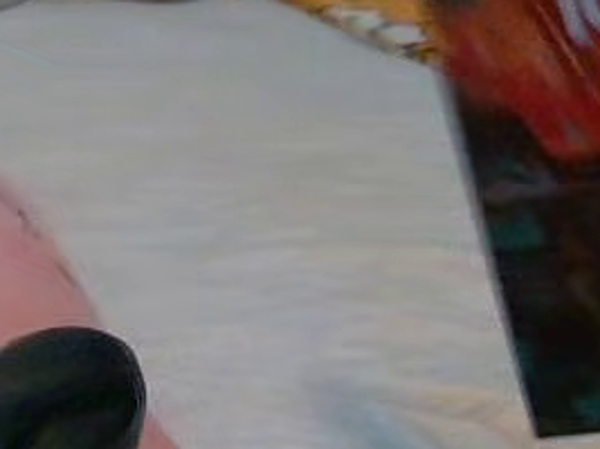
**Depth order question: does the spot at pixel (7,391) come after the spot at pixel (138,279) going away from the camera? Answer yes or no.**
no

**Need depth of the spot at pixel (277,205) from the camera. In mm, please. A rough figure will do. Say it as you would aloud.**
six hundred forty-four millimetres

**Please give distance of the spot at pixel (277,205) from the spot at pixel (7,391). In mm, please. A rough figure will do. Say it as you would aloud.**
five hundred sixty-four millimetres

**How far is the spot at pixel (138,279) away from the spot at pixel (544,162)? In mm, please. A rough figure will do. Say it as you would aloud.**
three hundred four millimetres

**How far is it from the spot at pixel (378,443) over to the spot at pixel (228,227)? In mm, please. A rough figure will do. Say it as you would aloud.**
two hundred thirty-six millimetres

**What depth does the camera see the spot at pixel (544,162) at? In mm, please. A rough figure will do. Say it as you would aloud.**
two hundred seventy-four millimetres

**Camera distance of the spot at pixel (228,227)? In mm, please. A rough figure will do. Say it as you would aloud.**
six hundred three millimetres

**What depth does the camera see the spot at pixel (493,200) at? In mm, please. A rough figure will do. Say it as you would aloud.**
two hundred eighty-eight millimetres

